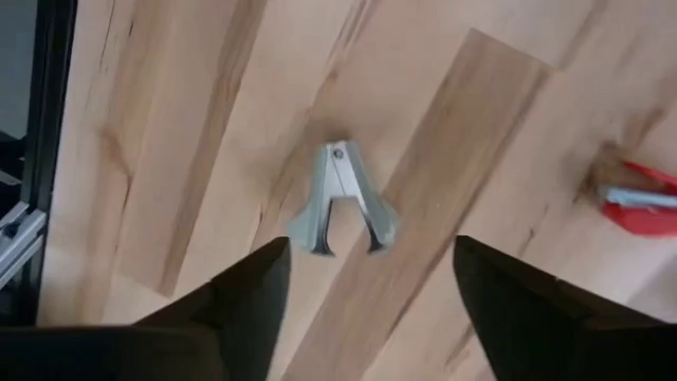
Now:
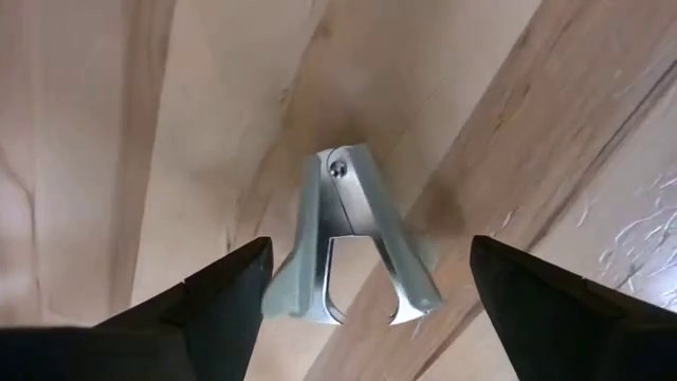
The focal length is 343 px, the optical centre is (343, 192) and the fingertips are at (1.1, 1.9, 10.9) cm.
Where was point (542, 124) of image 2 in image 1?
[461, 132]
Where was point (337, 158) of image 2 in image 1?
[338, 148]
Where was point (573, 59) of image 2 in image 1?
[474, 96]
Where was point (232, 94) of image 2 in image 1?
[275, 110]
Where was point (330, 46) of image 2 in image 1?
[336, 84]
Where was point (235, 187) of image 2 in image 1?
[270, 173]
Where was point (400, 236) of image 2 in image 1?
[376, 201]
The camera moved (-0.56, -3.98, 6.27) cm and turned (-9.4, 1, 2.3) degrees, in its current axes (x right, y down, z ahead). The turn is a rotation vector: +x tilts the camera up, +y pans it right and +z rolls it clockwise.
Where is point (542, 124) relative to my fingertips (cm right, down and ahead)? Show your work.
Match in image 1: (461, 132)
Lens distortion: small
With the camera's turn undone = (461, 132) rotated by (9.4, -1, -2.3) degrees = (456, 67)
Disparity in x = 456 − 542 = -86 px
Pixels from centre = 456 − 343 = 113 px
Depth = (focal length × move right − pixels from centre × move ahead) / disparity = (343 × (-0.56) − 113 × 6.27) / (-86) = (-192.08 − 708.51) / (-86) = -900.59 / (-86) = 10.5 cm
Right of the camera = (x − centre x) × depth / focal length = (542 − 343) × 10.5 / 343 = 6.1 cm
Down from the camera = (y − centre y) × depth / focal length = (124 − 192) × 10.5 / 343 = -2.1 cm
Offset = (right, down, depth) − fingertips = (6.1, -2.1, 10.5) − (1.1, 1.9, 10.9) = (5.0, -4.0, -0.4) cm
Would closing now pinch that exact spot? no
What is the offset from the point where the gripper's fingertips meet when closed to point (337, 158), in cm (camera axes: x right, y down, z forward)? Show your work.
Match in image 1: (338, 148)
Lens distortion: small
With the camera's turn undone = (338, 148) rotated by (9.4, -1, -2.3) degrees = (329, 89)
Disparity in y = 89 − 158 = -69 px
Pixels from centre = 89 − 192 = -103 px
Depth = (focal length × move down − pixels from centre × move ahead) / disparity = (343 × (-3.98) − (-103) × 6.27) / (-69) = (-1365.14 − (-645.81)) / (-69) = -719.33 / (-69) = 10.4 cm
Right of the camera = (x − centre x) × depth / focal length = (337 − 343) × 10.4 / 343 = -0.2 cm
Down from the camera = (y − centre y) × depth / focal length = (158 − 192) × 10.4 / 343 = -1.0 cm
Offset = (right, down, depth) − fingertips = (-0.2, -1.0, 10.4) − (1.1, 1.9, 10.9) = (-1.3, -2.9, -0.5) cm
Would closing now pinch that exact spot? no
